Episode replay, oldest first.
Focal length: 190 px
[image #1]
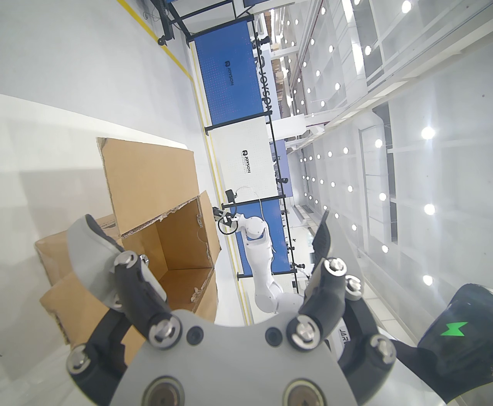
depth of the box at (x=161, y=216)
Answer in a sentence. Along the camera's viewing axis, the box at (x=161, y=216) is 0.33m out.
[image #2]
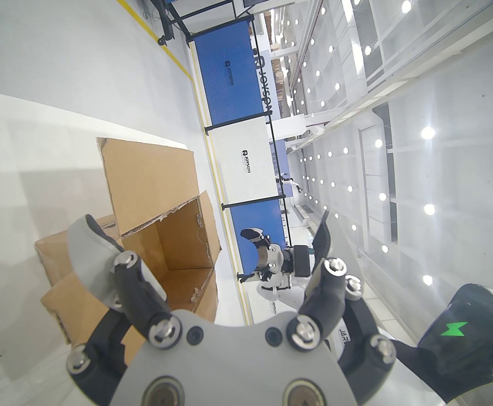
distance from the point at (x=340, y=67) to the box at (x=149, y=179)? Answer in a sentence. The vector from the point at (x=340, y=67) to the box at (x=149, y=179) has a length of 6.77m.
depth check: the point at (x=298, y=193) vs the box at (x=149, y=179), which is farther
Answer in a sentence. Comparing the box at (x=149, y=179) and the point at (x=298, y=193), the more distant object is the point at (x=298, y=193).
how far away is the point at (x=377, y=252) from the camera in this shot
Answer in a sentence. The point at (x=377, y=252) sits 5.27m from the camera.
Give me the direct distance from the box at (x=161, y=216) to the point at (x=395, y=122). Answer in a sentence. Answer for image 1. Going straight from the box at (x=161, y=216) to the point at (x=395, y=122) covers 5.76m.
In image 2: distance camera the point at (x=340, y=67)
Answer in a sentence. The camera is separated from the point at (x=340, y=67) by 4.92m.
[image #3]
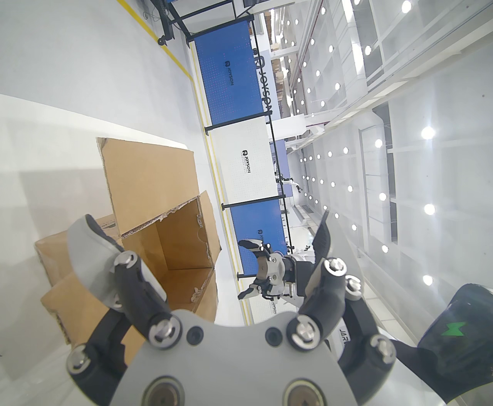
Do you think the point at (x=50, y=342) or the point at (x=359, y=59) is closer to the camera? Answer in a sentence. Of the two, the point at (x=50, y=342) and the point at (x=359, y=59), the one nearest the camera is the point at (x=50, y=342).
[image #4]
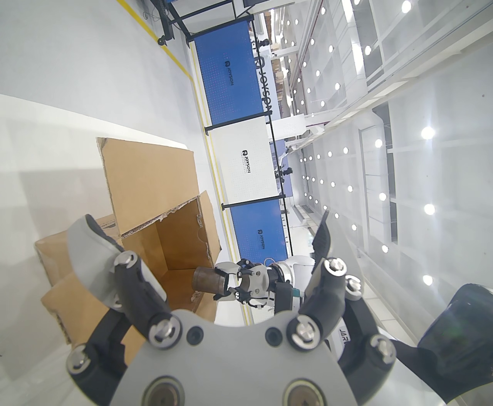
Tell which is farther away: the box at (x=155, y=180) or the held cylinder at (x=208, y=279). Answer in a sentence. Ranking the box at (x=155, y=180) and the held cylinder at (x=208, y=279) by depth, the farther comes out as the held cylinder.
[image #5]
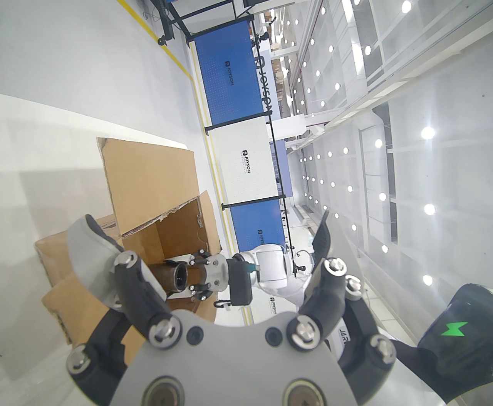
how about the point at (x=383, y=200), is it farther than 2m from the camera yes
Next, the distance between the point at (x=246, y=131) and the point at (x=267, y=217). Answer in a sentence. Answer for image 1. Measured in 3D, the distance from the point at (x=246, y=131) to the point at (x=267, y=217) is 1.55m.
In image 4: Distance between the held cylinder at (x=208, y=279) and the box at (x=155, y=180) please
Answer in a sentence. The held cylinder at (x=208, y=279) and the box at (x=155, y=180) sit about 0.22m from each other.
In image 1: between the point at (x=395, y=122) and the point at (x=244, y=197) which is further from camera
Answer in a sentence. Measured from the camera, the farther of the point at (x=395, y=122) and the point at (x=244, y=197) is the point at (x=395, y=122).
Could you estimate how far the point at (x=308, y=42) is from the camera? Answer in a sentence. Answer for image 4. The point at (x=308, y=42) sits 5.92m from the camera.
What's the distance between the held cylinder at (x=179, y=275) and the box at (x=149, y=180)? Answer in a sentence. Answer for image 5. The held cylinder at (x=179, y=275) and the box at (x=149, y=180) are 0.18m apart.
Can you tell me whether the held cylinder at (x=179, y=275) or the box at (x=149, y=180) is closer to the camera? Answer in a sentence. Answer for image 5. Out of the held cylinder at (x=179, y=275) and the box at (x=149, y=180), closest to the camera is the box.
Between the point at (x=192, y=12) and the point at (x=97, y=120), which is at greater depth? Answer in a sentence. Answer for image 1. In terms of distance to the camera, between the point at (x=192, y=12) and the point at (x=97, y=120) the larger belongs to the point at (x=192, y=12).
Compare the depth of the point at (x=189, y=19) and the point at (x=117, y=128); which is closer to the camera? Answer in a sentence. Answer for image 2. When the point at (x=189, y=19) and the point at (x=117, y=128) are compared by distance to the camera, the closer is the point at (x=117, y=128).
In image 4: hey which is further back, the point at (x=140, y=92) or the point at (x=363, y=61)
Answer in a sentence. Out of the point at (x=140, y=92) and the point at (x=363, y=61), the one further from the camera is the point at (x=363, y=61).
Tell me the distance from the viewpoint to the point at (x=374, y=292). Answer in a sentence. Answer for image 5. The point at (x=374, y=292) lies at roughly 5.09m from the camera.
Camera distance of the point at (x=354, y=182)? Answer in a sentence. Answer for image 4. The z-distance from the camera to the point at (x=354, y=182) is 5.78m.
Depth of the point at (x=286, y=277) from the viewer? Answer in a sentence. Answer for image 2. The point at (x=286, y=277) appears at a camera distance of 0.48m.
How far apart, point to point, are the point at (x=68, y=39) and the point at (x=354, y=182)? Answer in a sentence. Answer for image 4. The 3D distance between the point at (x=68, y=39) and the point at (x=354, y=182) comes to 6.80m.
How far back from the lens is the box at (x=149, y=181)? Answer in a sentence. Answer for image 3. The z-distance from the camera to the box at (x=149, y=181) is 0.28m.
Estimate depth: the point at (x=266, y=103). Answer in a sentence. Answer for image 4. The point at (x=266, y=103) has a depth from the camera of 2.98m.
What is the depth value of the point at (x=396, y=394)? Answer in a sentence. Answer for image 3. In camera coordinates, the point at (x=396, y=394) has a depth of 0.31m.
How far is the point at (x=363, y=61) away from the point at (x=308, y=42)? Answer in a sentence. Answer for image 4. The real-world distance between the point at (x=363, y=61) and the point at (x=308, y=42) is approximately 2.68m.
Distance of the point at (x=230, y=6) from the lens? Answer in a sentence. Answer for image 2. Along the camera's viewing axis, the point at (x=230, y=6) is 2.30m out.
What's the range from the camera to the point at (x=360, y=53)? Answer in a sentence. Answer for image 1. Measured from the camera, the point at (x=360, y=53) is 4.22m away.
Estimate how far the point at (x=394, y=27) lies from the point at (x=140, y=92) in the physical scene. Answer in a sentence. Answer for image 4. As the crow flies, the point at (x=140, y=92) to the point at (x=394, y=27) is 4.94m.
